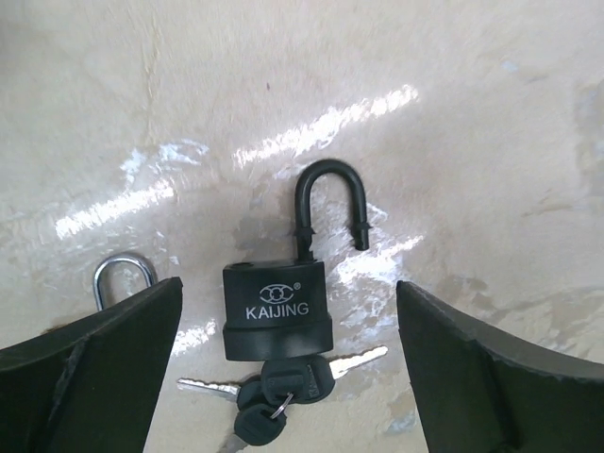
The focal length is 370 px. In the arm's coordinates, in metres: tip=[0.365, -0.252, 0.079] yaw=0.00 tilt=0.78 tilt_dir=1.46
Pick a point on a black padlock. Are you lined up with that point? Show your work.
Black padlock: pixel (276, 299)
Spot straight below the gripper: (283, 273)
Gap right in the picture ≈ -0.004 m
Gap up in the picture ≈ -0.013 m
Picture right, in the arm's axes = (cos(yaw), sin(yaw)) = (cos(0.00), sin(0.00)) = (1.000, 0.000)
Picture up, in the arm's axes = (-sin(yaw), cos(yaw)) = (0.000, 1.000)
Move = gap right * picture right + gap up * picture up = -0.004 * (1.000, 0.000) + (-0.013) * (0.000, 1.000) = (-0.004, -0.013) m
New position = tip + move = (0.365, -0.252) + (-0.004, -0.013) = (0.361, -0.265) m
Length of the move = sqrt((-0.004)^2 + (-0.013)^2) = 0.014 m
Lined up (within 0.02 m)? 0.014 < 0.02, so yes
